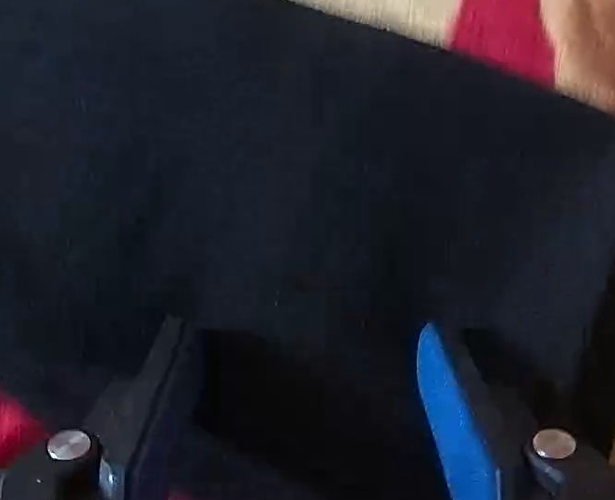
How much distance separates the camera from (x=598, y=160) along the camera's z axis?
13.7cm

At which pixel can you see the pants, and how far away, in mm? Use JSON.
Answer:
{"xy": [130, 129], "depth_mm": 136}

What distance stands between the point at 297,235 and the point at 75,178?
0.057 meters

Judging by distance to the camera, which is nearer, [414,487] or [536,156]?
[414,487]

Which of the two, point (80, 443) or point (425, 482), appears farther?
point (425, 482)

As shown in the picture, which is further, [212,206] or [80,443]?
[212,206]

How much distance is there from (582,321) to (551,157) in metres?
0.044

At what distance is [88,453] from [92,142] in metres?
0.086

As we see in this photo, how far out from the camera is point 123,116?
13.7 cm

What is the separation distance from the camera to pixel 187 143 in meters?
0.136

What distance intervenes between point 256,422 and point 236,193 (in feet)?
0.172

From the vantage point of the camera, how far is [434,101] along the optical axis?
0.140 m

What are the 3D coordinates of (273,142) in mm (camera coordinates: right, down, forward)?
(-8, -26, 135)

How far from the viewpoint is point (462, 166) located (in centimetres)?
13.4

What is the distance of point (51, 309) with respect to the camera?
0.126 metres

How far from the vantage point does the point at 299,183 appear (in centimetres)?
13.2

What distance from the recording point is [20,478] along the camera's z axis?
7.0 centimetres

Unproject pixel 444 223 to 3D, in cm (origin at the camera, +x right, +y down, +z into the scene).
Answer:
(3.1, -0.6, 12.9)
